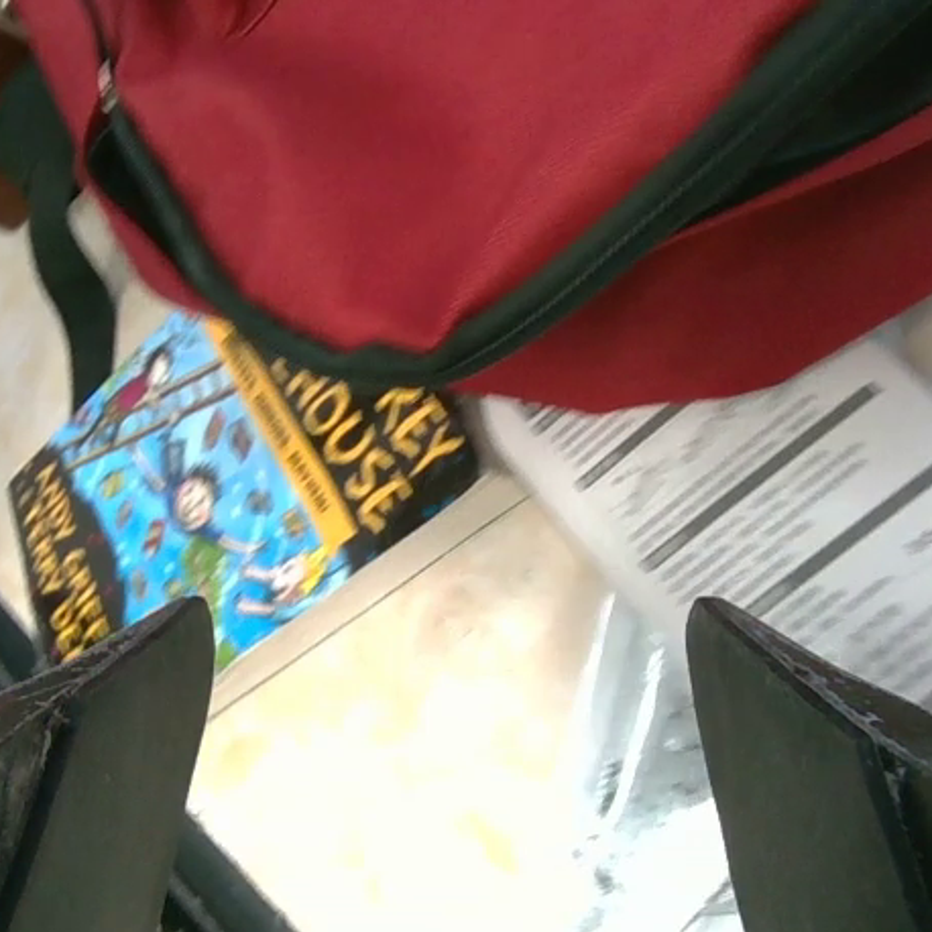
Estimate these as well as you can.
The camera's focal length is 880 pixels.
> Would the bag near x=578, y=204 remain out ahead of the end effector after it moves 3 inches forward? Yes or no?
no
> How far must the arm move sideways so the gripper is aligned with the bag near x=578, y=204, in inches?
0.8 inches right
